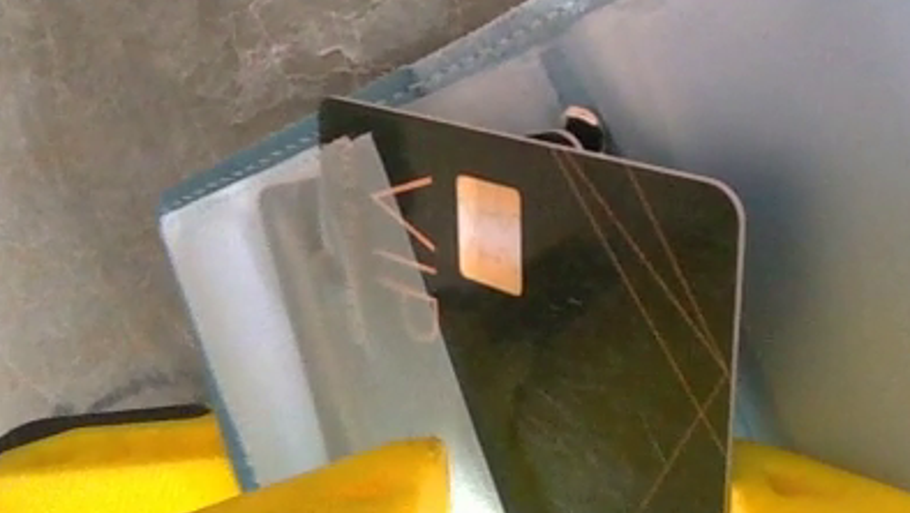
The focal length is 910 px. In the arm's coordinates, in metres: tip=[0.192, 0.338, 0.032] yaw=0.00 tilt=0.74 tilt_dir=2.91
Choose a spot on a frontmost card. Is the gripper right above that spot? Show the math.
Frontmost card: at (578, 271)
Going straight down, the gripper lands at: (578, 482)
Gap right in the picture ≈ 0.004 m
Gap up in the picture ≈ 0.026 m
Picture right, in the arm's axes = (cos(yaw), sin(yaw)) = (cos(0.00), sin(0.00)) = (1.000, 0.000)
Picture up, in the arm's axes = (-sin(yaw), cos(yaw)) = (0.000, 1.000)
Move = gap right · picture right + gap up · picture up = 0.004 · (1.000, 0.000) + 0.026 · (0.000, 1.000) = (0.004, 0.026) m
Goal = tip + move = (0.192, 0.338) + (0.004, 0.026) = (0.196, 0.364) m
Length of the move = √(0.004² + 0.026²) = 0.026 m
Lined up (within 0.02 m)? 0.026 ≥ 0.02, so no
